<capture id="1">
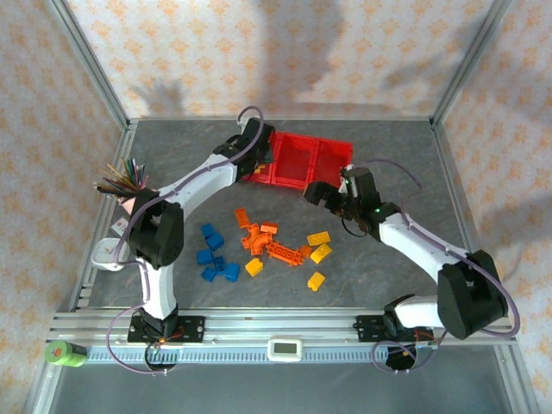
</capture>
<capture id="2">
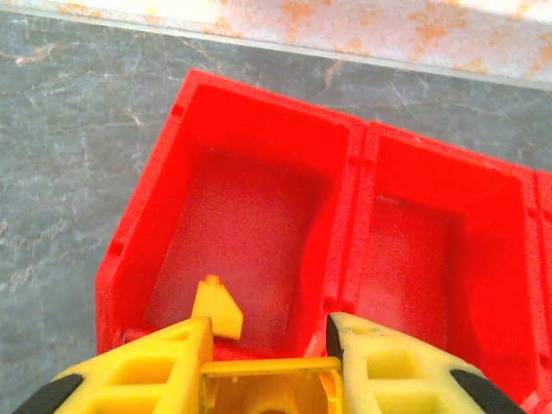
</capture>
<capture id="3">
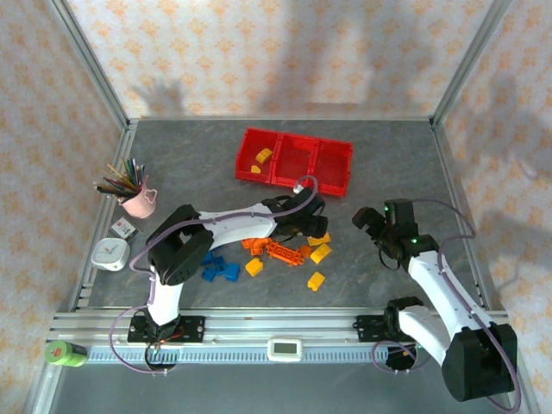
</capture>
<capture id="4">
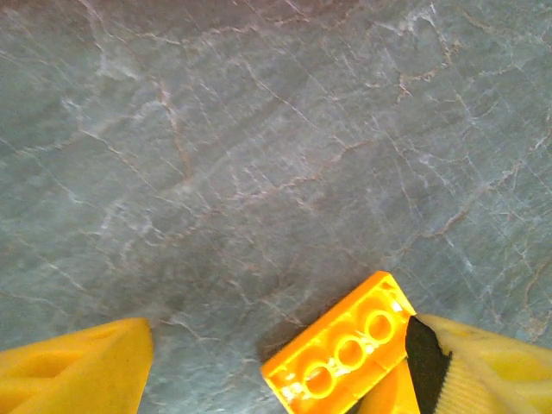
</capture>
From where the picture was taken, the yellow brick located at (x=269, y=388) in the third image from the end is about 82 millimetres away.
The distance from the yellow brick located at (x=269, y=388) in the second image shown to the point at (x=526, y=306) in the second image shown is 186 millimetres.
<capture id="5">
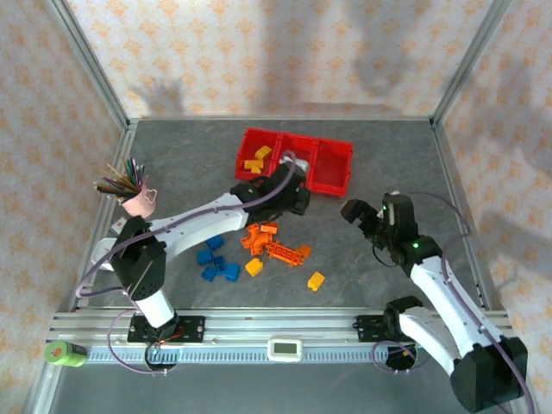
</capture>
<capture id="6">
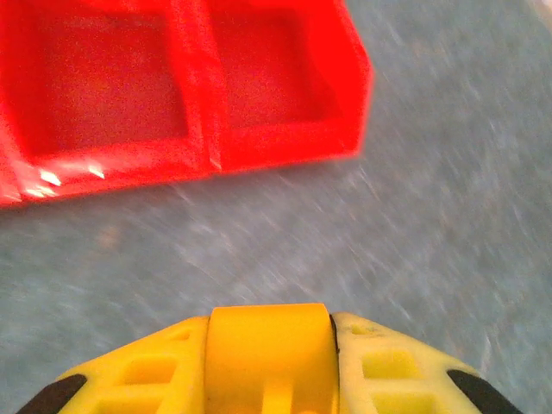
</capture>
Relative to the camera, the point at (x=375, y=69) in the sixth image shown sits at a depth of 347 millimetres.
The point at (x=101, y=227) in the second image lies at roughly 251 millimetres from the camera.
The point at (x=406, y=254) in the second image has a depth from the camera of 275 millimetres.
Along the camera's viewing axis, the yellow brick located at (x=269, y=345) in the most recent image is 75 millimetres out.
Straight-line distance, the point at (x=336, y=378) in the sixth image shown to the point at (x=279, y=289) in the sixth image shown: 201 millimetres.
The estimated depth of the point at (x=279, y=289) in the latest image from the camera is 258 millimetres.
